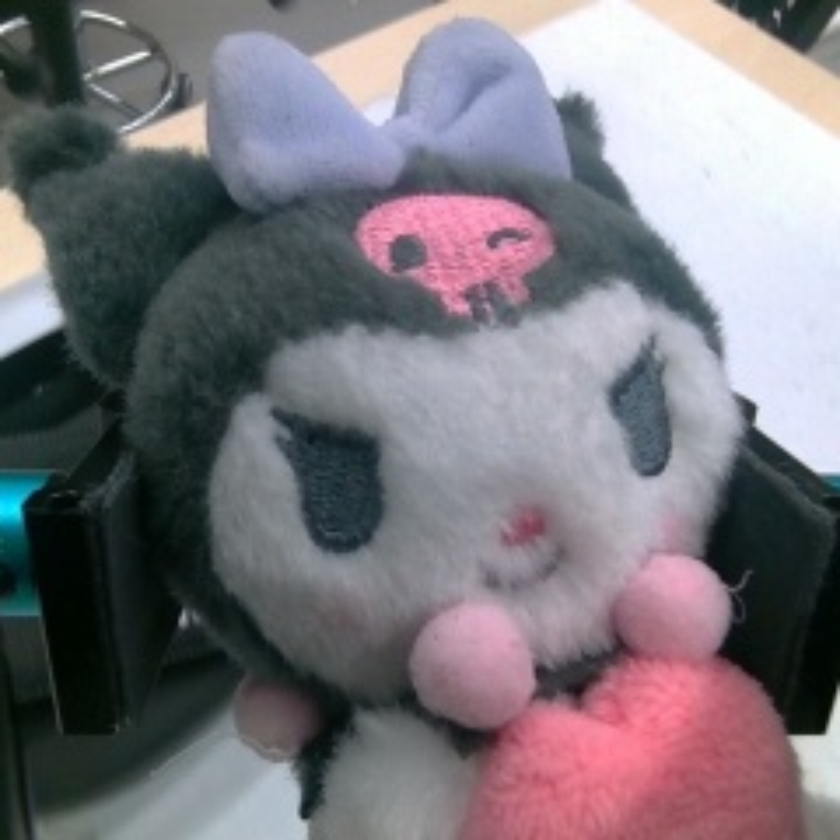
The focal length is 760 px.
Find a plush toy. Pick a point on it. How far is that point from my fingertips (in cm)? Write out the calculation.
Where the fingertips would meet: pixel (414, 470), depth ≈ 11.4 cm
Plush toy: pixel (390, 309), depth ≈ 7.1 cm
Ahead = object depth − fingertip depth = 7.1 − 11.4 = -4.3 cm
Right of the fingertips ≈ -0.6 cm
Down from the fingertips ≈ -1.8 cm
Total distance = √(ahead² + right² + down²) = √((-4.3)² + (-0.6)² + (-1.8)²) = 4.7 cm
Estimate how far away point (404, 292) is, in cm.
7.2
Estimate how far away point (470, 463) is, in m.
0.066
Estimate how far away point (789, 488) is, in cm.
7.5
